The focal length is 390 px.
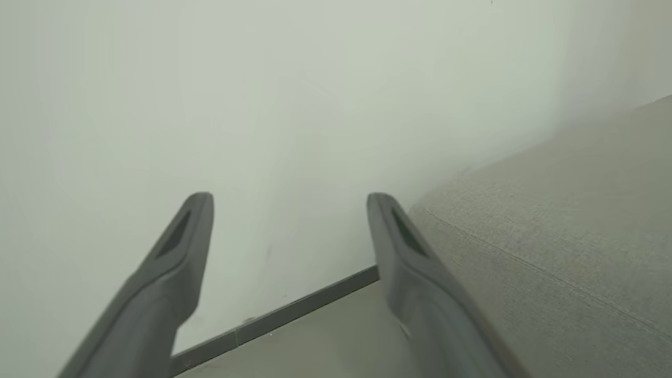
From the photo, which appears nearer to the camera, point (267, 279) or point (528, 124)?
point (267, 279)

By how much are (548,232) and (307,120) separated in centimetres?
43.7

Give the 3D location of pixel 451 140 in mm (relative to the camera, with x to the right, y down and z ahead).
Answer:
(278, -118, 965)

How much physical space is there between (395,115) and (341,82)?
6.27 inches

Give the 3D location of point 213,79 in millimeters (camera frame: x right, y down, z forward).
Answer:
(-202, -182, 619)

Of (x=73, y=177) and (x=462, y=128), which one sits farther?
(x=462, y=128)

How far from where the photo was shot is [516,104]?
41.38 inches

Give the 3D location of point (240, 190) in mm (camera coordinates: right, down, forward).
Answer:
(-178, 3, 708)

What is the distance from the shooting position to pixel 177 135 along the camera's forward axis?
616 millimetres

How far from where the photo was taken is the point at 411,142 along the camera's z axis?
89.7 centimetres

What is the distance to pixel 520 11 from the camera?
950 mm

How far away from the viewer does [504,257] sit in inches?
19.52

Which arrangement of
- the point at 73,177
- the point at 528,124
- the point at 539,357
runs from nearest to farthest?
1. the point at 539,357
2. the point at 73,177
3. the point at 528,124

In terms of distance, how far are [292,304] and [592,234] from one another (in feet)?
1.938

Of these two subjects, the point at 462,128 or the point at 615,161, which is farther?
the point at 462,128

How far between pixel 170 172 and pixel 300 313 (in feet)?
1.461

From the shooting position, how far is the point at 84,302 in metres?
0.615

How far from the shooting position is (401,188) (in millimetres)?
926

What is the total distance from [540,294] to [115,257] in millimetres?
621

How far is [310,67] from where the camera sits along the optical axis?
704 mm

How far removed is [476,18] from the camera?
0.879 metres

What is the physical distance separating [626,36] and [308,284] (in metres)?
1.236

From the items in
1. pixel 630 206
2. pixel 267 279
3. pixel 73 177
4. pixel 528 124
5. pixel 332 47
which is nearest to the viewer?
pixel 630 206
